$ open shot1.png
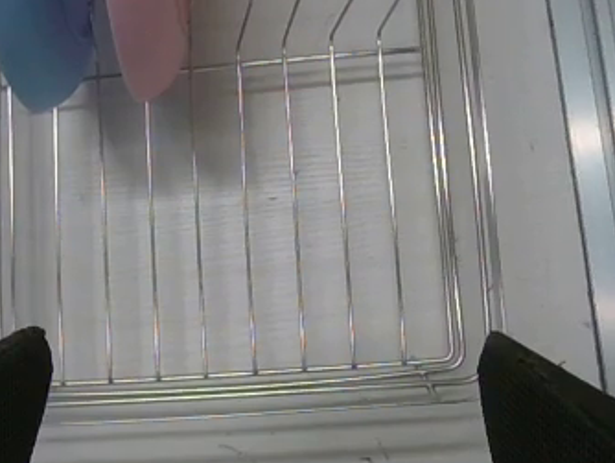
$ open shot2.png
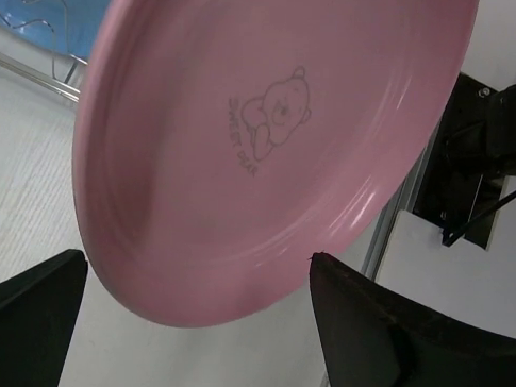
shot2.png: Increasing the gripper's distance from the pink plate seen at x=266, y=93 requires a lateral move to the left.
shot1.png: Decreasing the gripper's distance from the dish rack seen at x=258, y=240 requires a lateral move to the left.
